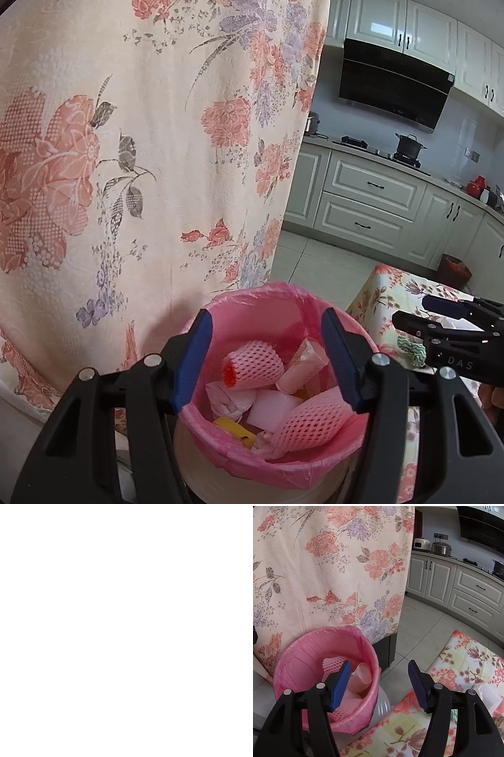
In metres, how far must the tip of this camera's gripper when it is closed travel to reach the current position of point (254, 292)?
0.186

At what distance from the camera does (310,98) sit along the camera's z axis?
19.46 inches

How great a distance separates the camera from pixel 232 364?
298mm

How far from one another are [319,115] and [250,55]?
6.551ft

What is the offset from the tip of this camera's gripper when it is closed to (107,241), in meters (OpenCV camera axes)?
(-0.115, -0.045, 0.023)

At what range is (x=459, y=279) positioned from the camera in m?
1.240

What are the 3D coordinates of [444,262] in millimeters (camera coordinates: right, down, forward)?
(1427, 74, 1357)

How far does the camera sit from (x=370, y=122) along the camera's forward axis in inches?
66.02

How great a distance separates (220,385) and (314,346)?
15.9 cm

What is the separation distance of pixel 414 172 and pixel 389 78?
2.686ft

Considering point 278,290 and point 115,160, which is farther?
point 278,290

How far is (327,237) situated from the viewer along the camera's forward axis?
182.0cm

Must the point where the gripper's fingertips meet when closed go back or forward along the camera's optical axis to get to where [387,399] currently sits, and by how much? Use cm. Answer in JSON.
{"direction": "back", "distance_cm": 7.7}

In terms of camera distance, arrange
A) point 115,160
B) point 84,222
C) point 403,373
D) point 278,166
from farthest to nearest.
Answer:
point 278,166 > point 115,160 > point 84,222 > point 403,373

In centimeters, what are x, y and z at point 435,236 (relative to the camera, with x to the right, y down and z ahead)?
(138.1, -12.3, 142.2)

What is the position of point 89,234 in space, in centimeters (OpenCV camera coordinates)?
(-9.9, -1.1, 12.2)

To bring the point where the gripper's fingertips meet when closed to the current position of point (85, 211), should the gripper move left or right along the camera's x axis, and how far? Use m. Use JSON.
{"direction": "left", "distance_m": 0.105}

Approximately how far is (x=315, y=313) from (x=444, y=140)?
88.11 inches

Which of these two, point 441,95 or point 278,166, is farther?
point 441,95

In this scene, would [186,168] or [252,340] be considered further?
[252,340]

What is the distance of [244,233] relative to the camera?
432mm

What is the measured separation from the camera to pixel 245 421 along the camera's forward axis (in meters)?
0.315

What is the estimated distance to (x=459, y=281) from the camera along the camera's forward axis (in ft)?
4.086

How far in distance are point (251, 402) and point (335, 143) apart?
5.301 ft

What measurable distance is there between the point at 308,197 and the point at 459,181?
4.972ft

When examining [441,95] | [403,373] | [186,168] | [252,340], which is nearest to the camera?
[403,373]

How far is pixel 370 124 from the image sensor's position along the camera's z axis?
1.681 metres
